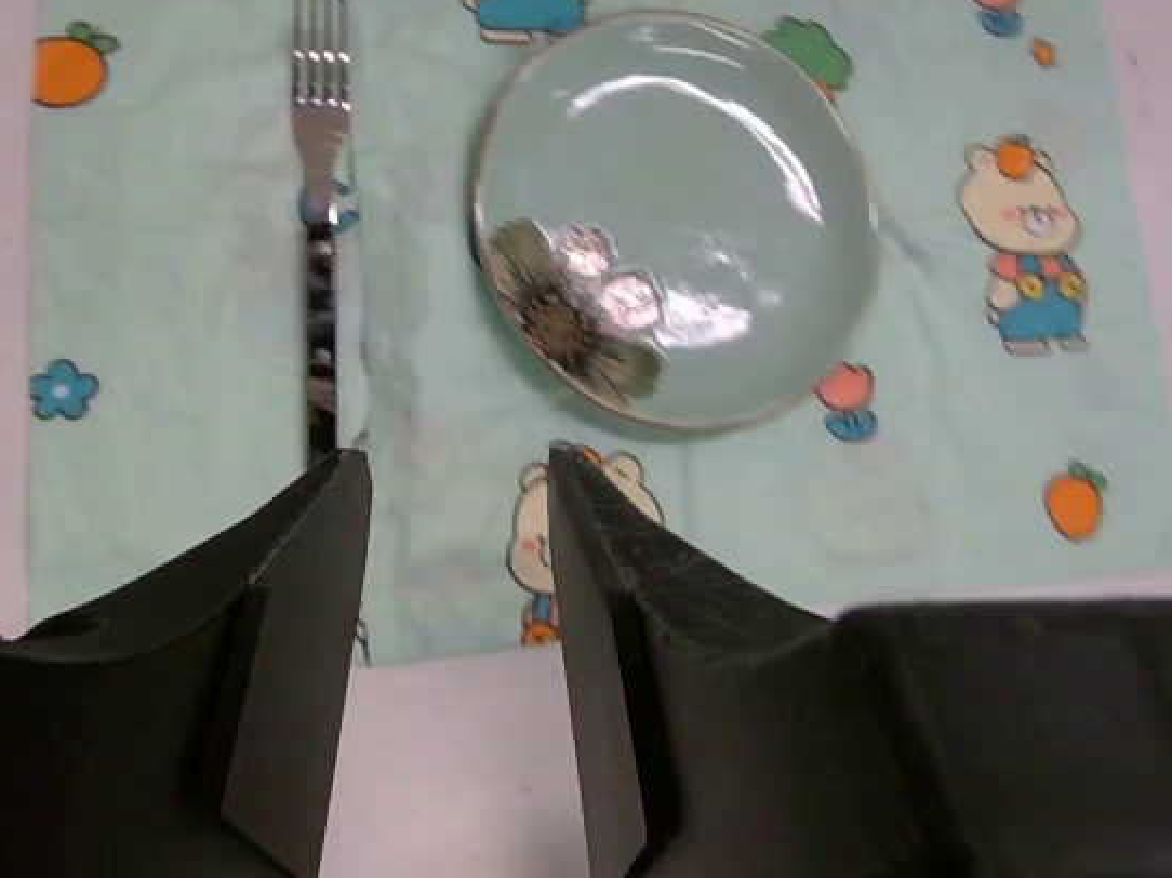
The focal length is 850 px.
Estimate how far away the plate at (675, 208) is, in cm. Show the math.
Actual span ≈ 20.3 cm
Opposite edges: (568, 36), (781, 408)
Span in the image = sqrt((781 - 568)^2 + (408 - 36)^2) = 429 px
Distance from the camera = focal length * actual span / span in the image = 850 * 20.3 / 429 = 40.2 cm
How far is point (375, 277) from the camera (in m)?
0.369
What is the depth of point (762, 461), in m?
0.398
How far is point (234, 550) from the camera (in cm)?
9.6
